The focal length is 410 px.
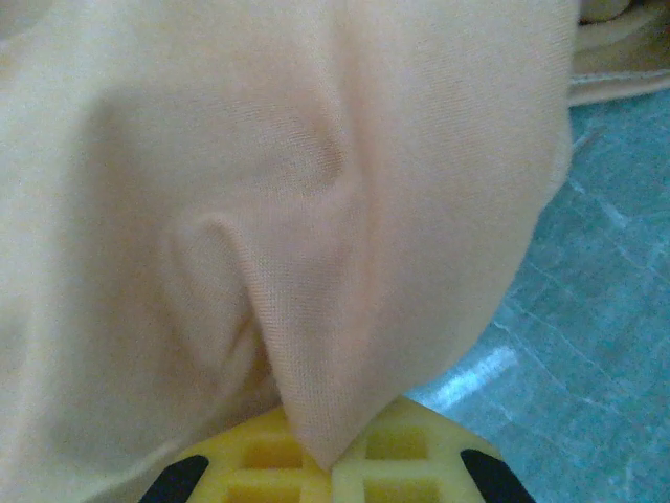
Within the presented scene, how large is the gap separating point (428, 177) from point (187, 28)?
7.1 cm

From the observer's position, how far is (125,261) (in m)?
0.10

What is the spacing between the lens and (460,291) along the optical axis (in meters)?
0.07

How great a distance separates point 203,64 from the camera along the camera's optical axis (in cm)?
9.6

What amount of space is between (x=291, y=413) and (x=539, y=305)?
0.268 feet

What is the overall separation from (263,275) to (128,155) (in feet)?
0.16

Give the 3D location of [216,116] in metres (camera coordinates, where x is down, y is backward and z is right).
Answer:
(-0.032, -0.096, -0.027)

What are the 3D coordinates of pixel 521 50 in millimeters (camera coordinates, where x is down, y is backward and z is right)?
(-32, -66, 31)

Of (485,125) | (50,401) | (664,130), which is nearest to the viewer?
(485,125)

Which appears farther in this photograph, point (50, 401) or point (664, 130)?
point (664, 130)

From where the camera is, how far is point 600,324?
0.12 meters

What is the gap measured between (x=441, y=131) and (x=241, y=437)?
6.0 cm

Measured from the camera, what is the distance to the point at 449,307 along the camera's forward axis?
0.226 feet

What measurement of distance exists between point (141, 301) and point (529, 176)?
0.279ft

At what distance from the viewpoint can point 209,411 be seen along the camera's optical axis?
0.10 m

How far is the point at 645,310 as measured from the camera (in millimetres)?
117

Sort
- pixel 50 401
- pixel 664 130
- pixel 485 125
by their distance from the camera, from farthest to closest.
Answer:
pixel 664 130, pixel 50 401, pixel 485 125

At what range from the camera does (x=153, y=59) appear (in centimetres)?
9.6

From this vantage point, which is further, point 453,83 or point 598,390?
point 598,390

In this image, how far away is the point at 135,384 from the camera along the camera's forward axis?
9.4 cm

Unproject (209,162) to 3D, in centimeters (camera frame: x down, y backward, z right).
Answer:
(-2.1, -9.5, -2.8)

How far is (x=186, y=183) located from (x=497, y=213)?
0.07m

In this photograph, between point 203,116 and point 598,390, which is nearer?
point 203,116
